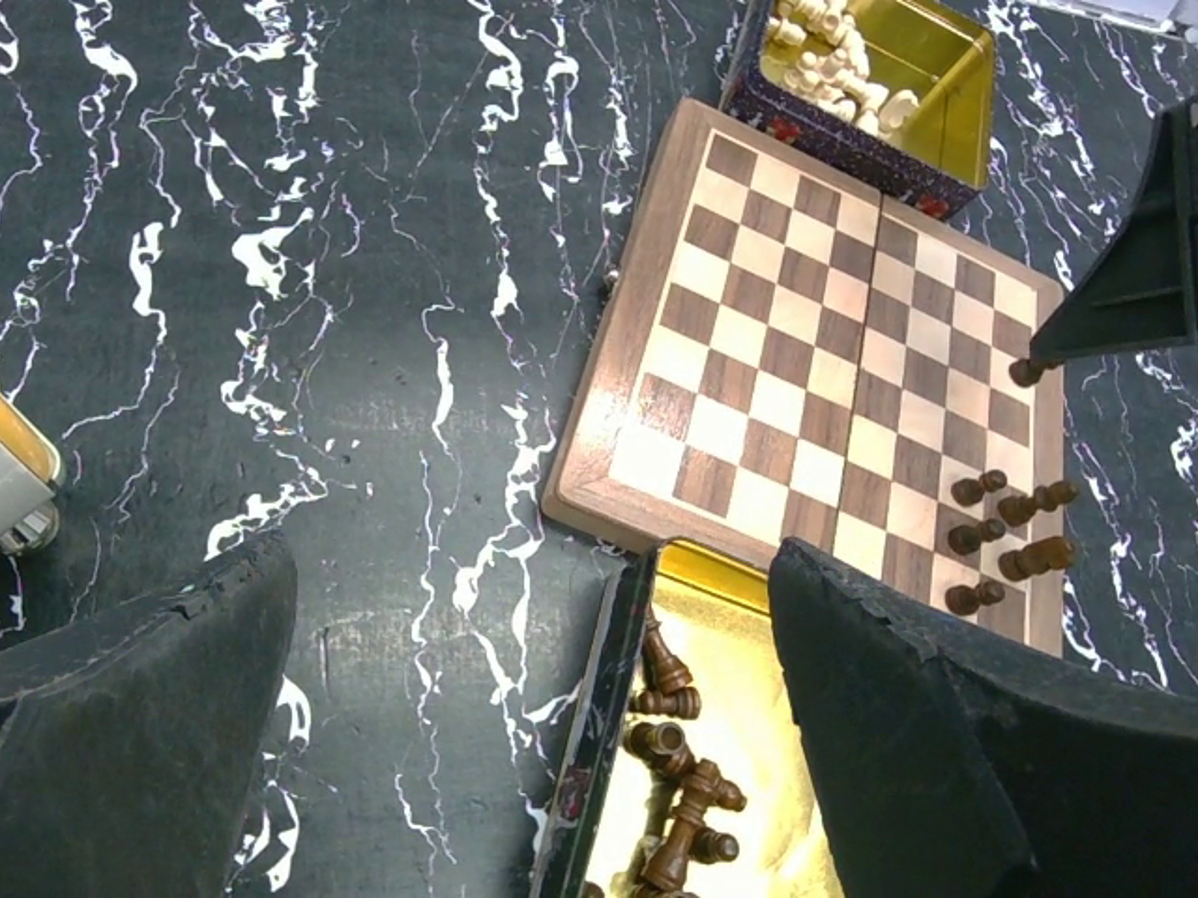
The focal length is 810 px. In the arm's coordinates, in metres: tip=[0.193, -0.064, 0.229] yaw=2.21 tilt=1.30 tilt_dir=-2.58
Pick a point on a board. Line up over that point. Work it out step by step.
Board: pixel (798, 397)
Where the gripper would land: (384, 695)
Gap right in the image ≈ 0.204 m
Gap up in the image ≈ 0.160 m
Image right, in the arm's axes = (cos(yaw), sin(yaw)) = (cos(2.21), sin(2.21)) = (-0.597, 0.803)
Image up, in the arm's axes = (-sin(yaw), cos(yaw)) = (-0.803, -0.597)
Move = gap right × image right + gap up × image up = 0.204 × (-0.597, 0.803) + 0.160 × (-0.803, -0.597) = (-0.250, 0.068) m
Goal = tip + move = (0.193, -0.064) + (-0.250, 0.068) = (-0.057, 0.004) m
Distance to move = √((-0.250)² + 0.068²) = 0.259 m
Lined up before moving (within 0.02 m)? 0.259 ≥ 0.02, so no
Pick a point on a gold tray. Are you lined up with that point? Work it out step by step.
Gold tray: pixel (708, 590)
Where the gripper would land: (384, 695)
Gap right in the image ≈ 0.151 m
Gap up in the image ≈ 0.055 m
Image right, in the arm's axes = (cos(yaw), sin(yaw)) = (cos(2.21), sin(2.21)) = (-0.597, 0.803)
Image up, in the arm's axes = (-sin(yaw), cos(yaw)) = (-0.803, -0.597)
Move = gap right × image right + gap up × image up = 0.151 × (-0.597, 0.803) + 0.055 × (-0.803, -0.597) = (-0.134, 0.088) m
Goal = tip + move = (0.193, -0.064) + (-0.134, 0.088) = (0.059, 0.024) m
Distance to move = √((-0.134)² + 0.088²) = 0.160 m
Lined up (within 0.02 m)? 0.160 ≥ 0.02, so no
